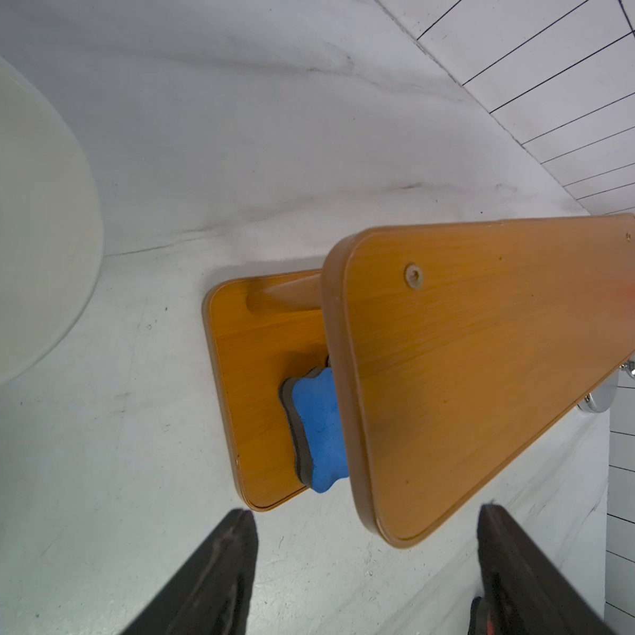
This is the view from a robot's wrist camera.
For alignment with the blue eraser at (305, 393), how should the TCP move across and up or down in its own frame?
Left: 3.1 cm, then down: 4.9 cm
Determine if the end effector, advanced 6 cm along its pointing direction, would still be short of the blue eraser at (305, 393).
Yes
